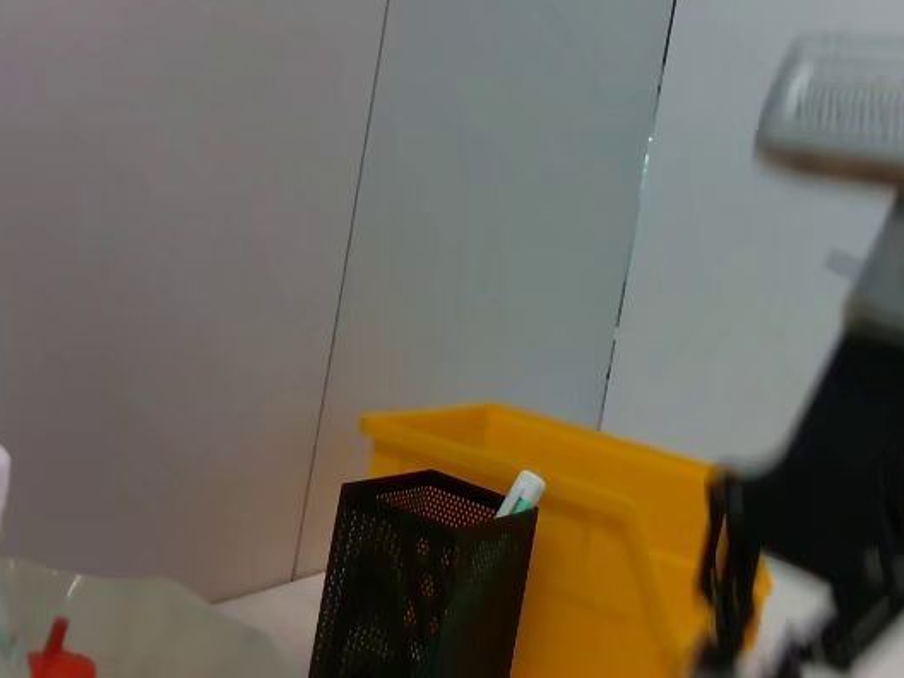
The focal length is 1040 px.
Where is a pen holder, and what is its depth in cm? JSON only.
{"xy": [427, 574], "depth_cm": 46.7}
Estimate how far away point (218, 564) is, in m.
0.61
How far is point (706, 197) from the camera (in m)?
0.98
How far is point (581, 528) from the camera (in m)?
0.54
